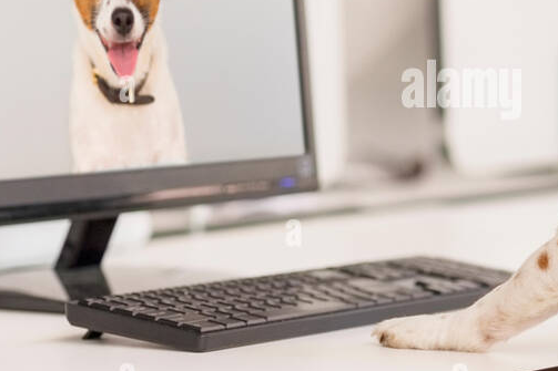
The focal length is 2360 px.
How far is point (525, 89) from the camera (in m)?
2.362
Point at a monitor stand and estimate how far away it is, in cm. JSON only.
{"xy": [62, 277], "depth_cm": 188.4}
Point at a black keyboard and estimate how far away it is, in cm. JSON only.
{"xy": [283, 303], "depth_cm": 171.2}
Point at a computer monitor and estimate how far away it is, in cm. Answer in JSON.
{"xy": [97, 23], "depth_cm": 185.5}
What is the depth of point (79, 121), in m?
1.843
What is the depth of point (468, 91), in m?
2.325
